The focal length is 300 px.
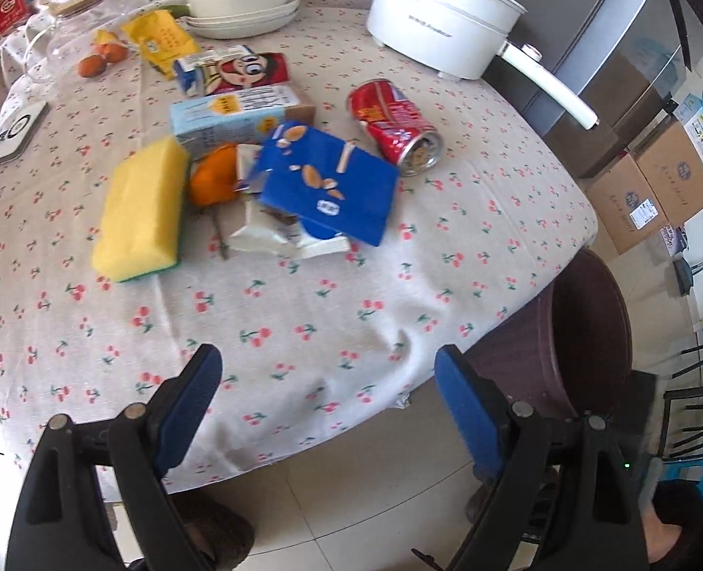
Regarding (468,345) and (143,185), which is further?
(468,345)

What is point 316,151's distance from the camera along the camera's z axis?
0.630ft

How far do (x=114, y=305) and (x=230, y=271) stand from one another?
0.284 ft

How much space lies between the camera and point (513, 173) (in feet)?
0.98

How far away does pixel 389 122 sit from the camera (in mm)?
222

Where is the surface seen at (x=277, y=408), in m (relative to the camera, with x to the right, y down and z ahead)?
(-0.041, 0.072, 0.159)

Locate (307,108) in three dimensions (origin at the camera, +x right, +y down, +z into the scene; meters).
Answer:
(-0.034, -0.146, 0.214)

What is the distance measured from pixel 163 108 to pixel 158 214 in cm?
17.9

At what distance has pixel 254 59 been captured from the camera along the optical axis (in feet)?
0.67

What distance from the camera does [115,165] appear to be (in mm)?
184

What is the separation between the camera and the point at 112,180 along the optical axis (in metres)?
0.15

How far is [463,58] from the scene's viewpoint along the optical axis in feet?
1.05

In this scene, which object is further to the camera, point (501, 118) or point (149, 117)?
point (501, 118)

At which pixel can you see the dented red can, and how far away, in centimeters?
[396, 121], 22.5 centimeters

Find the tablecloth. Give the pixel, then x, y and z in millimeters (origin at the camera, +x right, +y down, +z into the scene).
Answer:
(291, 323), at (-37, 24, 185)

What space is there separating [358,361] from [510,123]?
41.9 centimetres

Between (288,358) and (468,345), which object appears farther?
(468,345)

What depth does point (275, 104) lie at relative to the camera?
20.3 cm

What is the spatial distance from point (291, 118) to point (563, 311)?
1.722 feet
